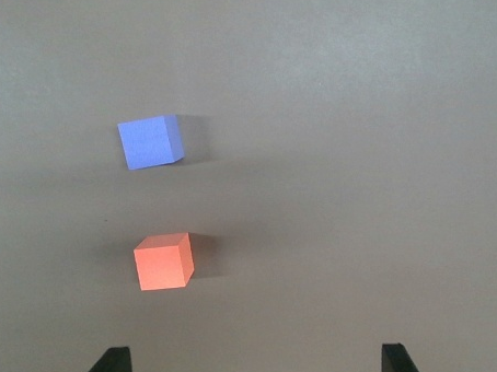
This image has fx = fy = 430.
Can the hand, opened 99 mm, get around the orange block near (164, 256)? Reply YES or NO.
YES
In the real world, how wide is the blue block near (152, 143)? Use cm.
7 cm
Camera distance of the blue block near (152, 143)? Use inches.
21 in
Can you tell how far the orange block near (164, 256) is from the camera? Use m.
0.58 m
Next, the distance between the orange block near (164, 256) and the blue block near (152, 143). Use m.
0.16 m
